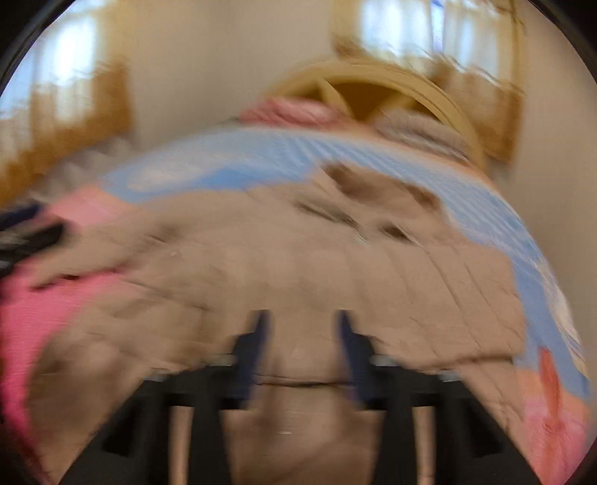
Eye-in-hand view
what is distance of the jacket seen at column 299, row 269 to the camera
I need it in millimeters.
243 mm
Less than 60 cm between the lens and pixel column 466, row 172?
No
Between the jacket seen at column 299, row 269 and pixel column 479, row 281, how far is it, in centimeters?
23.9 cm
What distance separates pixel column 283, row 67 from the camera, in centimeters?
136.8 cm
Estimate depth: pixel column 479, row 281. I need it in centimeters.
23.4 cm
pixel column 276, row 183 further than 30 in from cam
No
